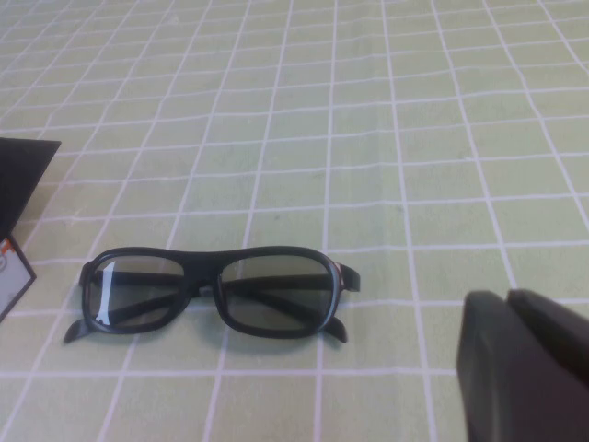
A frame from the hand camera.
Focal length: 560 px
Query: Depth to the spot at (420, 224), please. Answer in millimeters. Reply in plain English.
Result: Roughly 339 millimetres from the viewpoint.
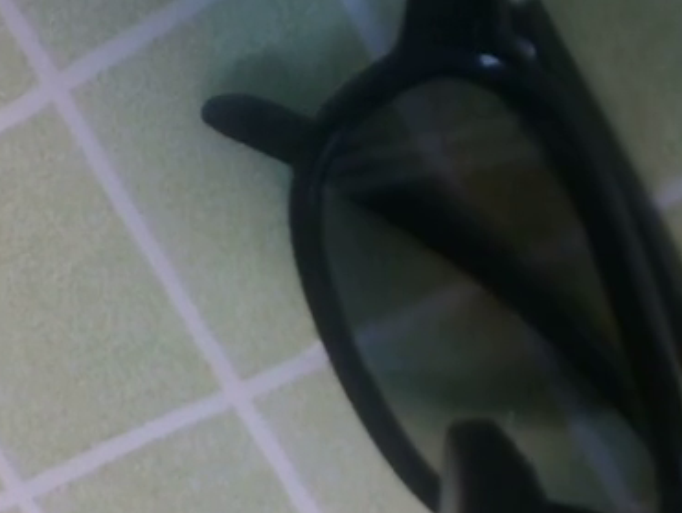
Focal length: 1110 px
Query: Depth to the spot at (423, 171), please. Answer in millimeters. Reply in plain English.
Result: Roughly 148 millimetres from the viewpoint.
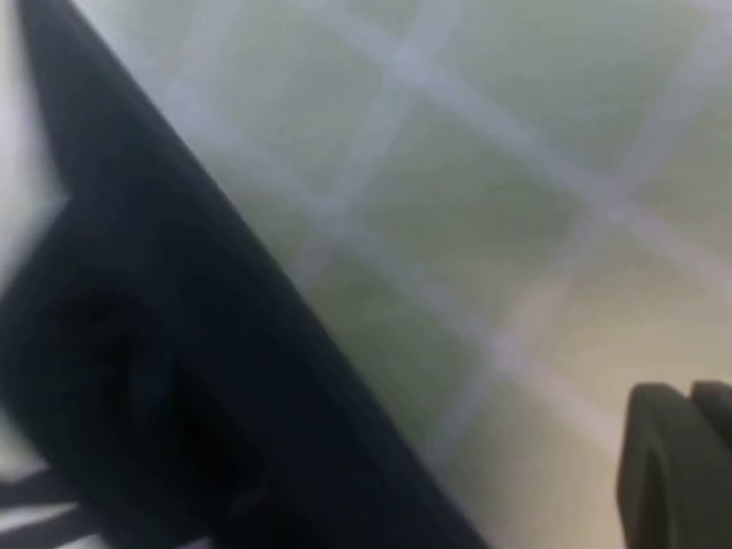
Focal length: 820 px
Query: Depth to the spot at (597, 406), please. Answer in millimeters. Reply in plain English.
Result: Roughly 181 millimetres from the viewpoint.
